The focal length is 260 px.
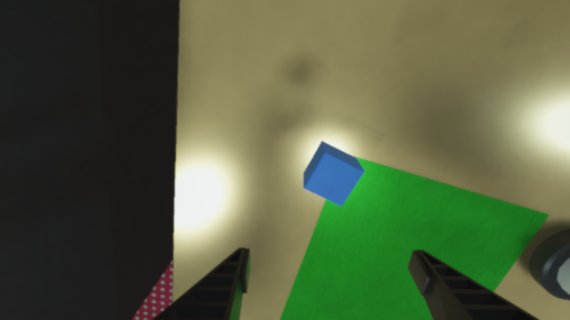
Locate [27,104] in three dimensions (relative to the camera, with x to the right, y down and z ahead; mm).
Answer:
(-305, -66, 311)

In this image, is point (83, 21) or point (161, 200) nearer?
point (83, 21)

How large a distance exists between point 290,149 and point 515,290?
34.6cm

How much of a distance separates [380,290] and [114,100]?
0.520 m

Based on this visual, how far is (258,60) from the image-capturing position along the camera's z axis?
0.271 m

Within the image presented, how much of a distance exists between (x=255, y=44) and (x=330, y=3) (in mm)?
82

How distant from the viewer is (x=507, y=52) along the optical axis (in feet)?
0.836

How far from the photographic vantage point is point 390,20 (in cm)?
25.2

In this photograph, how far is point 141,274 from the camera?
0.664 m

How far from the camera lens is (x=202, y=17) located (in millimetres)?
261

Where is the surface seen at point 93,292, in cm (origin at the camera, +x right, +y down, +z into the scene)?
(-35.7, 24.6, 48.9)

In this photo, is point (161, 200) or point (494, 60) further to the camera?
point (161, 200)

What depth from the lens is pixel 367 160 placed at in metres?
0.297

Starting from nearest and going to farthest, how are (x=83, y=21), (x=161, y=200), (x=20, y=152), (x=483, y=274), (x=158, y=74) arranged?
(x=20, y=152) → (x=483, y=274) → (x=83, y=21) → (x=158, y=74) → (x=161, y=200)

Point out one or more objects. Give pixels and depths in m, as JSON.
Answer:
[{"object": "cube", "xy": [332, 173], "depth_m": 0.257}]

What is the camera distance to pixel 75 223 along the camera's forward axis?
0.417 meters

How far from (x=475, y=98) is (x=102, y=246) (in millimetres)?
626

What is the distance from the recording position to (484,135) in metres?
0.281
